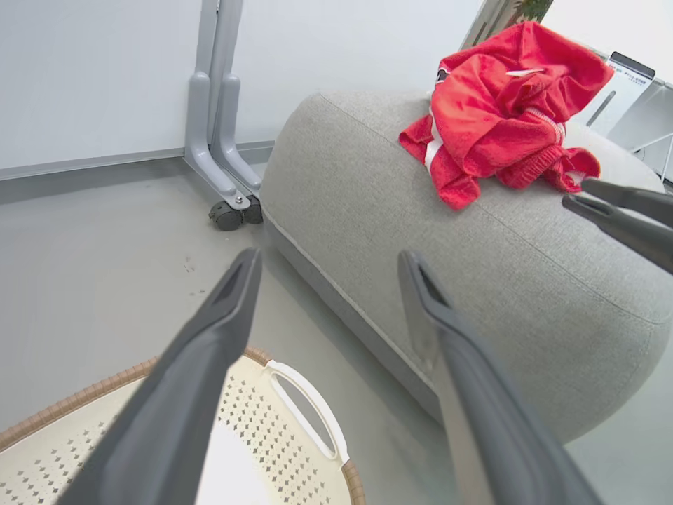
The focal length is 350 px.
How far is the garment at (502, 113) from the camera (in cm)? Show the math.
True size ≈ 19.7 cm
Edge pixels: (407, 128), (590, 101)
Size in pixels = sqrt((590 - 407)^2 + (128 - 101)^2) = 185 px
Distance from the camera = focal length * true size / size in pixels = 350 * 19.7 / 185 = 37.3 cm
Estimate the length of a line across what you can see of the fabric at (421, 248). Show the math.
True size ≈ 52.5 cm
Edge pixels: (276, 141), (626, 400)
Size in pixels = sqrt((626 - 276)^2 + (400 - 141)^2) = 435 px
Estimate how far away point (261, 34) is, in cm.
67.0
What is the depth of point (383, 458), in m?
0.463
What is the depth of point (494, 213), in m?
0.364
